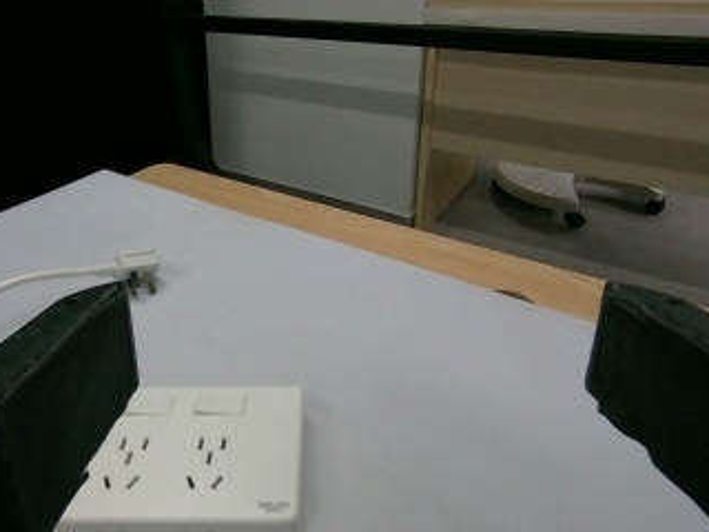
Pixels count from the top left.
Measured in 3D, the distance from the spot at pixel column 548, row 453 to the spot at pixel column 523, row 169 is 1.784 meters.
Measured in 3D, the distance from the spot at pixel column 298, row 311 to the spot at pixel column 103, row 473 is 0.188 meters.
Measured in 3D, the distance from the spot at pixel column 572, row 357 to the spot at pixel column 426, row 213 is 1.362 meters.
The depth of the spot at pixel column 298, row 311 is 0.392 meters.
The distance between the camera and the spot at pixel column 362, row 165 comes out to 1.651 meters.
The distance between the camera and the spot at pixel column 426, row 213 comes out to 1.690 meters.
